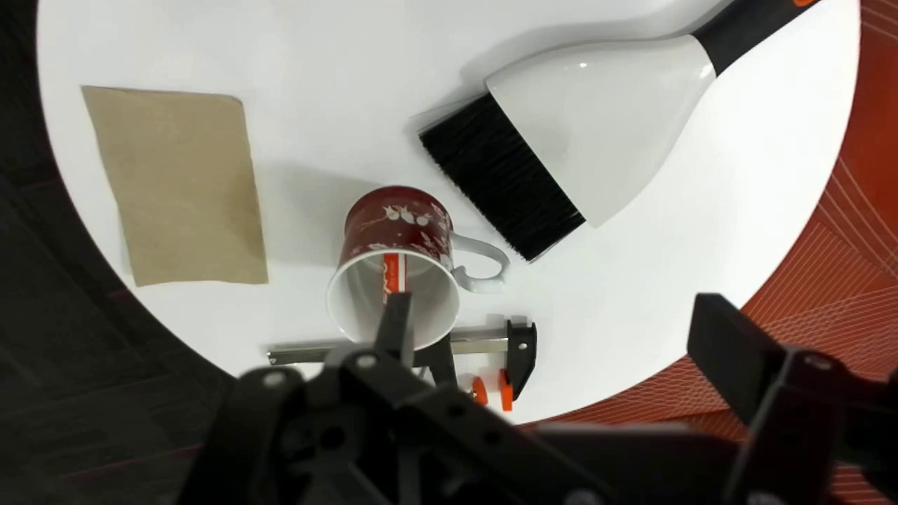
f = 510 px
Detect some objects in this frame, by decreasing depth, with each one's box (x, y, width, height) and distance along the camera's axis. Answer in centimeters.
- brown paper: [82, 86, 185, 199], 38.7 cm
- red and white mug: [326, 186, 184, 163], 34.9 cm

